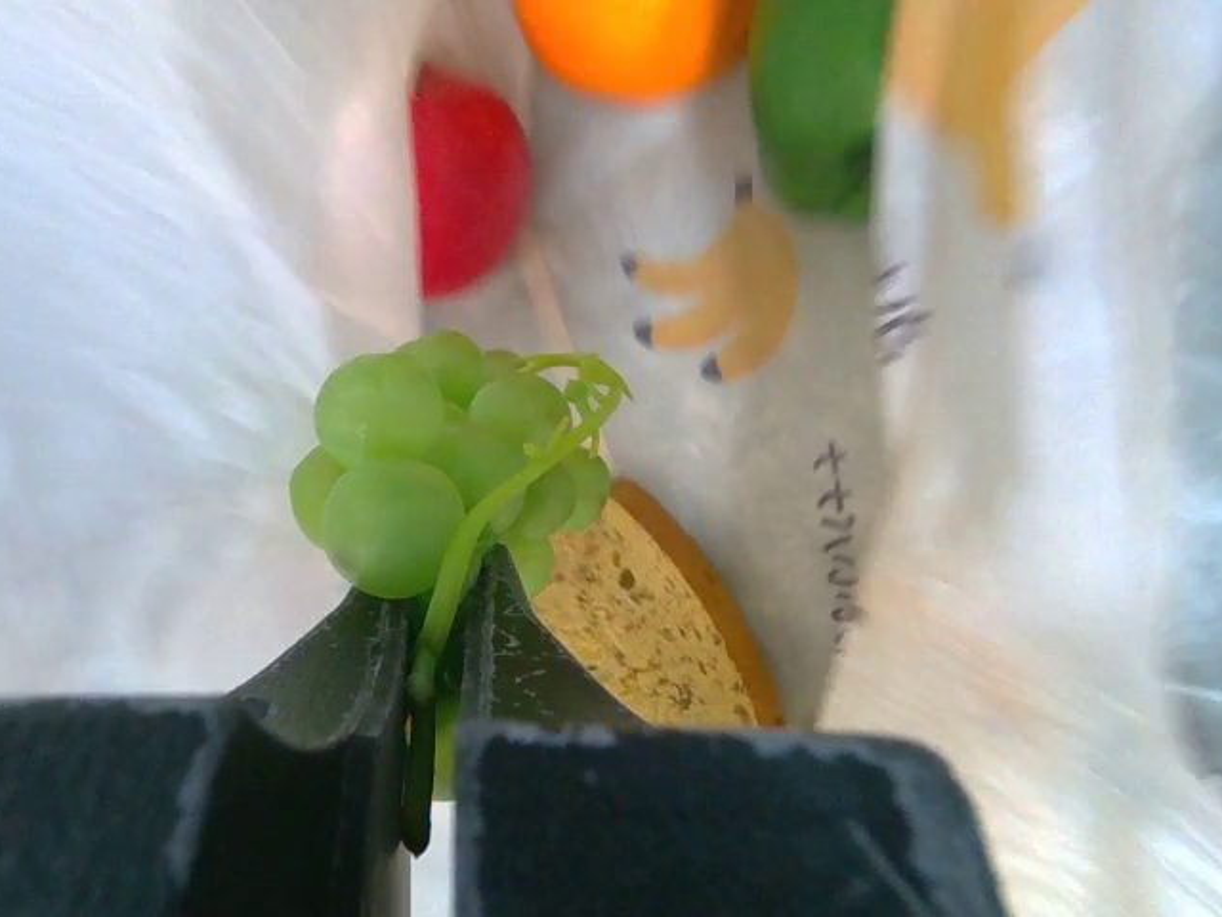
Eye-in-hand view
The span of the round red apple along its longest direction is 6 centimeters.
